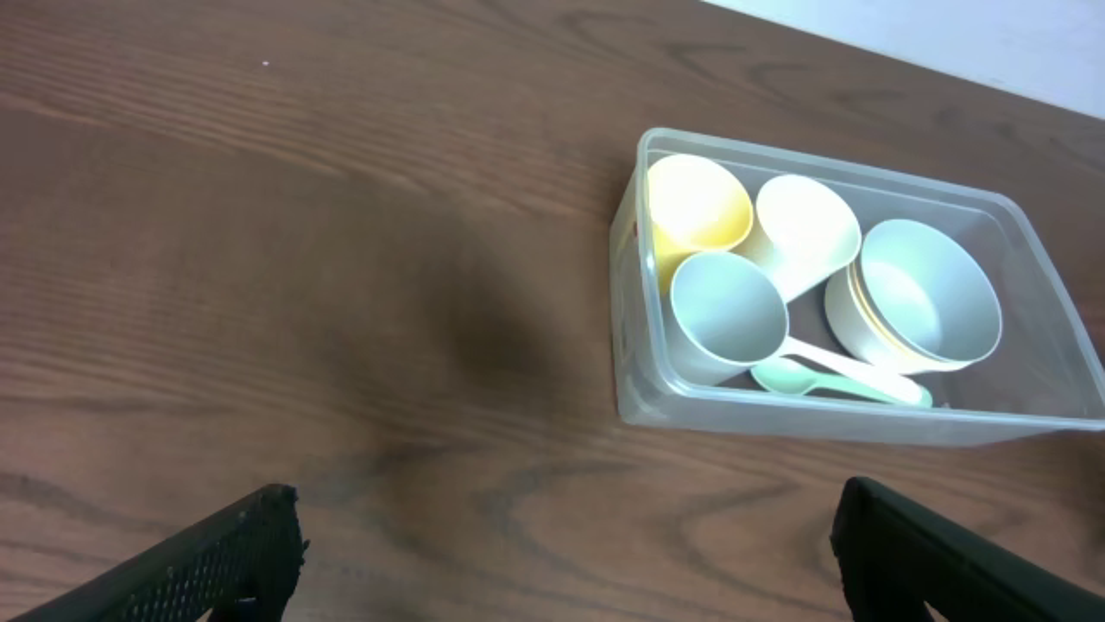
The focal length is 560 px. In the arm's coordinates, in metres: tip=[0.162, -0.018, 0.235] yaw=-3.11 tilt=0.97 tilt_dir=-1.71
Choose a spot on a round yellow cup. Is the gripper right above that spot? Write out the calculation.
Round yellow cup: at (700, 201)
Spot straight below the gripper: (439, 581)
Gap right in the picture ≈ 0.150 m
Gap up in the picture ≈ 0.243 m
Picture right, in the arm's axes = (cos(yaw), sin(yaw)) = (cos(-3.11), sin(-3.11)) = (-1.000, -0.032)
Picture up, in the arm's axes = (-sin(yaw), cos(yaw)) = (0.032, -1.000)
Move = gap right × picture right + gap up × picture up = 0.150 × (-1.000, -0.032) + 0.243 × (0.032, -1.000) = (-0.142, -0.248) m
Target = tip + move = (0.162, -0.018) + (-0.142, -0.248) = (0.020, -0.266) m
Length of the move = √((-0.142)² + (-0.248)²) = 0.286 m
Lined up (within 0.02 m)? 0.286 ≥ 0.02, so no
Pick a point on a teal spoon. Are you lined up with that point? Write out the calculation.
Teal spoon: at (784, 377)
Spot straight below the gripper: (439, 581)
Gap right in the picture ≈ 0.236 m
Gap up in the picture ≈ 0.141 m
Picture right, in the arm's axes = (cos(yaw), sin(yaw)) = (cos(-3.11), sin(-3.11)) = (-1.000, -0.032)
Picture up, in the arm's axes = (-sin(yaw), cos(yaw)) = (0.032, -1.000)
Move = gap right × picture right + gap up × picture up = 0.236 × (-1.000, -0.032) + 0.141 × (0.032, -1.000) = (-0.231, -0.149) m
Target = tip + move = (0.162, -0.018) + (-0.231, -0.149) = (-0.069, -0.167) m
Length of the move = √((-0.231)² + (-0.149)²) = 0.275 m
Lined up (within 0.02 m)? 0.275 ≥ 0.02, so no
